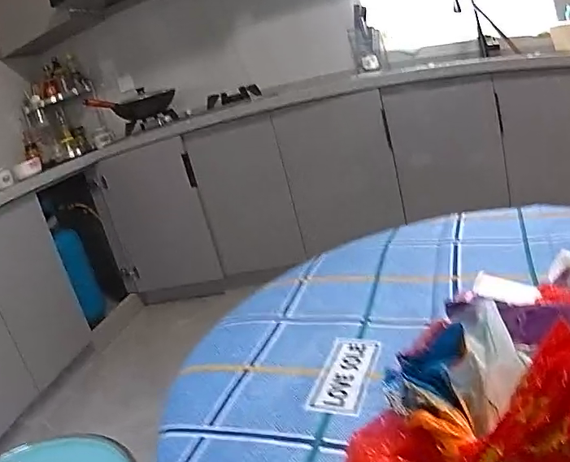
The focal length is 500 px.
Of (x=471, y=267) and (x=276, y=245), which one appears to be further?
(x=276, y=245)

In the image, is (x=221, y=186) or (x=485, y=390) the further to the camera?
(x=221, y=186)

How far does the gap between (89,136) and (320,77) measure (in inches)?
53.03

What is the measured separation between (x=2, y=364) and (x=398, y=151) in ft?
5.377

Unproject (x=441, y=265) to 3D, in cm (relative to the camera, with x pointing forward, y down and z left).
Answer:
(50.7, 3.2, -16.2)

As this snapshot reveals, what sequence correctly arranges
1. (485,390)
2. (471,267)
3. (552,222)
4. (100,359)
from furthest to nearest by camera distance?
(100,359) → (552,222) → (471,267) → (485,390)

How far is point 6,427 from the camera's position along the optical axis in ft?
4.610

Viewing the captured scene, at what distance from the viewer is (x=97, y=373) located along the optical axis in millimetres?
1827

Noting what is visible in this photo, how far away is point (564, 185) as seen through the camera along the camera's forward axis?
1.810 metres

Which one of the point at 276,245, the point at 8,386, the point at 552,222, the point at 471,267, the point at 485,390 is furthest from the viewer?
the point at 276,245

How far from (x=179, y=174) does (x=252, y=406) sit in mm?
1889

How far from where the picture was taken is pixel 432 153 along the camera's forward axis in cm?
190.0

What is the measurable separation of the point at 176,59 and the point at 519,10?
177.3cm

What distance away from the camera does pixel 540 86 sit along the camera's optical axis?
171.6cm

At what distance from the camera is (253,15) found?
2.426 m

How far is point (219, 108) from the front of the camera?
2.059m

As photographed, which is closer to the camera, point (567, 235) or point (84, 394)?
point (567, 235)

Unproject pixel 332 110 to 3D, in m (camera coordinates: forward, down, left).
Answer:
(1.927, -0.475, -0.187)

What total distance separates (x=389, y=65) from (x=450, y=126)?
25.96 inches

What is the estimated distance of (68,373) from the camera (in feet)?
6.130

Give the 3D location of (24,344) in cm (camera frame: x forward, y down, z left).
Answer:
(157.9, 37.0, 92.4)

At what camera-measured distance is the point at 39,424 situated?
1.535 m

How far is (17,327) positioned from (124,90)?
157.2 centimetres
